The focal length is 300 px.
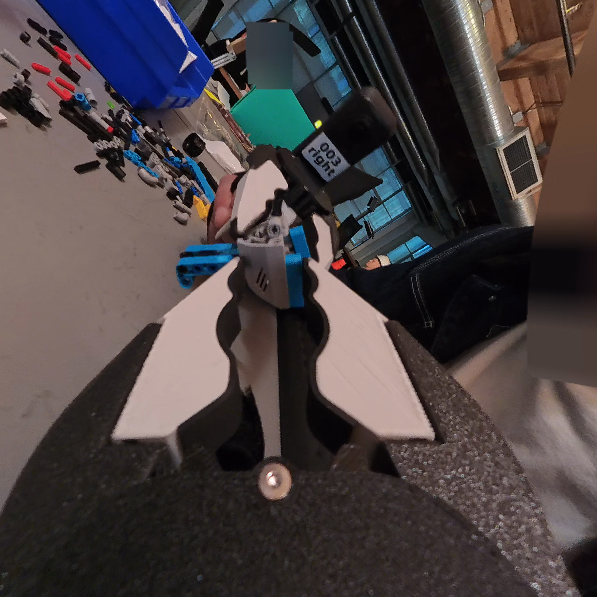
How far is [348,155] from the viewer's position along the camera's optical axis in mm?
265

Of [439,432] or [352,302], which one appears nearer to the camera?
[439,432]

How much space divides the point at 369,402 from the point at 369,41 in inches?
259.83

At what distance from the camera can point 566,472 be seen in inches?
9.59

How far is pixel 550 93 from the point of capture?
3409mm

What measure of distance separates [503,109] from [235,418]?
429.8 centimetres

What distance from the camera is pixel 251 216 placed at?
169 mm

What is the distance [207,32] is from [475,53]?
8.301ft

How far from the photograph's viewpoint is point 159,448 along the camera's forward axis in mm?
59

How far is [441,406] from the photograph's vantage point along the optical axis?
7.2 centimetres

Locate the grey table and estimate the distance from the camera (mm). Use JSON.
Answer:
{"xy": [20, 279], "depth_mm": 133}

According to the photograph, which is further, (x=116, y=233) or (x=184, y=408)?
(x=116, y=233)

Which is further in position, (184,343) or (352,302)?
(352,302)

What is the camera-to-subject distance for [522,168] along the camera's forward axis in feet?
11.290

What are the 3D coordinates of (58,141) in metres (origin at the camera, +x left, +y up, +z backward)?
(0.181, 0.118, -0.207)

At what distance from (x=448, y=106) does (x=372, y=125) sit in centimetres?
529.8

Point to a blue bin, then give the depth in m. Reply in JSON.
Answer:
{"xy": [108, 11], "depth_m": 0.297}

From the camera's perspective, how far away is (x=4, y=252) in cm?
13.3

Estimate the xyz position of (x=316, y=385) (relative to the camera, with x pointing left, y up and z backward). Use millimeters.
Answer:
(-4, -21, -75)
